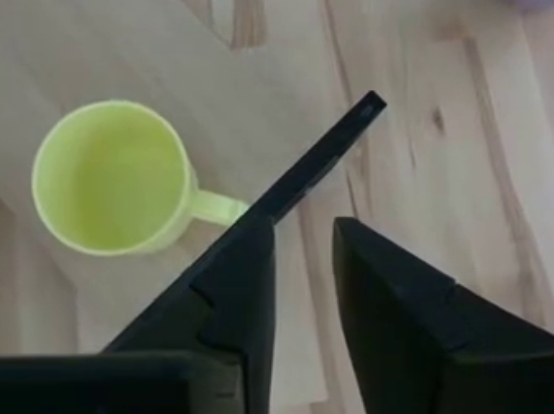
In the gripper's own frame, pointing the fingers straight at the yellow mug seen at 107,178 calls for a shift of 0.12 m left and 0.09 m down.
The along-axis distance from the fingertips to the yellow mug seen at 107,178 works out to 0.24 m.
